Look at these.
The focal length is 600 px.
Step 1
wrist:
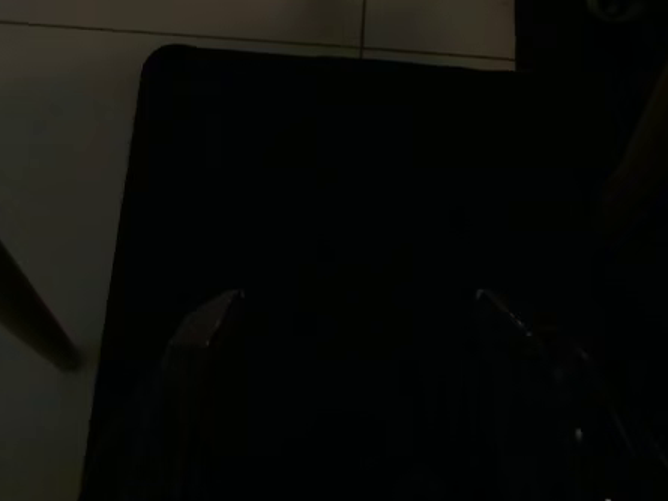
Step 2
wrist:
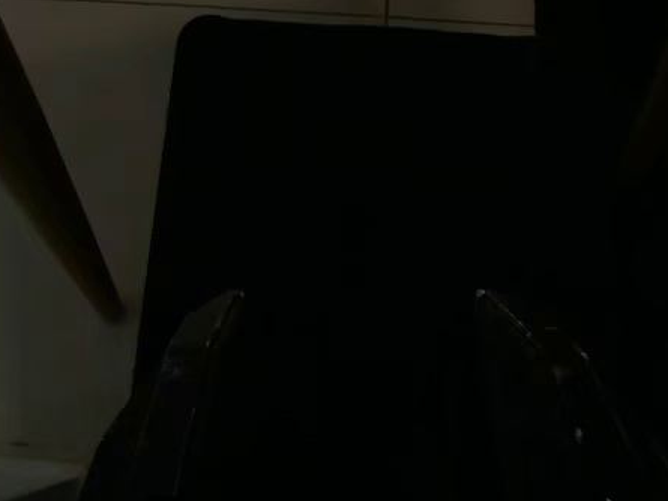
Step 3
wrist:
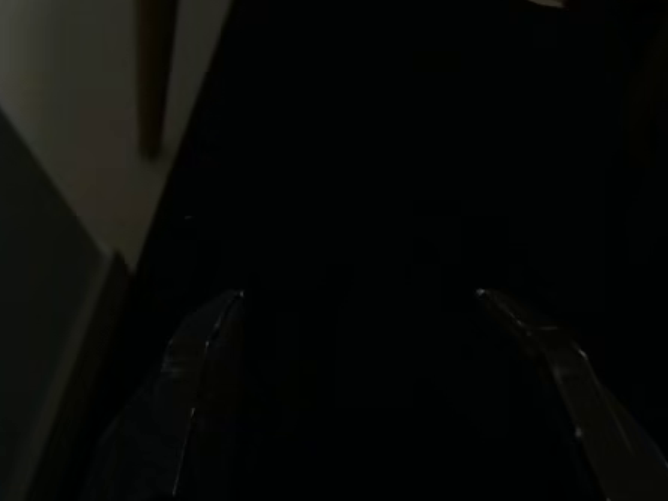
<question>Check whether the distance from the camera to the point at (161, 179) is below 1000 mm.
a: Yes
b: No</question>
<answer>a</answer>
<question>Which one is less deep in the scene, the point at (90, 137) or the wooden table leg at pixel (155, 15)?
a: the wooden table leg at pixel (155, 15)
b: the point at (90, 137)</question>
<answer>a</answer>
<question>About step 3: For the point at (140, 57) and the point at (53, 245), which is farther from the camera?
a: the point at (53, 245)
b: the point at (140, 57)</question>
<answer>b</answer>
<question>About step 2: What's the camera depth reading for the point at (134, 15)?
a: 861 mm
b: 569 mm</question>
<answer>a</answer>
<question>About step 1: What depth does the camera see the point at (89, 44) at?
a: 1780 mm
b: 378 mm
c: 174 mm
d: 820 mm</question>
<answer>d</answer>
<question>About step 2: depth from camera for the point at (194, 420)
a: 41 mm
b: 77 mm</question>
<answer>b</answer>
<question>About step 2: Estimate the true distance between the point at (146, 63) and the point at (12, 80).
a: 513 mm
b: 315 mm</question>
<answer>a</answer>
